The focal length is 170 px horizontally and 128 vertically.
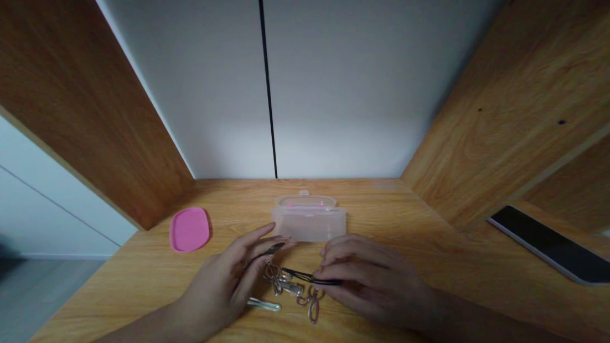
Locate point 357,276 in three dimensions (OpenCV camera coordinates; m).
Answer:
(0.049, 0.131, 0.171)

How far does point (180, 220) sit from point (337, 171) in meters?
0.389

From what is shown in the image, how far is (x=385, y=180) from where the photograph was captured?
48.0 cm

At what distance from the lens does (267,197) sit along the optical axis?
399 millimetres

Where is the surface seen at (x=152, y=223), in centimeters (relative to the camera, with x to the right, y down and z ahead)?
(-29.8, 13.7, 30.4)

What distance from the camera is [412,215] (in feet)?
1.225

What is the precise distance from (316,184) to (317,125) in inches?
7.56

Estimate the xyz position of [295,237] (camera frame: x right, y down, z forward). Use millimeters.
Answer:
(-16, 154, 304)

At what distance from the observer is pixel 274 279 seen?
233 mm

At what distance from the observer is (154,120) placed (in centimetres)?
30.7

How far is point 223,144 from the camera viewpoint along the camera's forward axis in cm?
41.4

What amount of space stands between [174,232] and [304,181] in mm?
315

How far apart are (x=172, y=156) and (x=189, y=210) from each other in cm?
16.6

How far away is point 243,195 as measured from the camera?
0.400 metres

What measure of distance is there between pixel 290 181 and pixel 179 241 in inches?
11.29

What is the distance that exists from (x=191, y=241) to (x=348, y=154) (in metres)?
0.413

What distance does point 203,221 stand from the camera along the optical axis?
313mm

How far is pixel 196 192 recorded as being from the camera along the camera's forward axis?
1.316ft
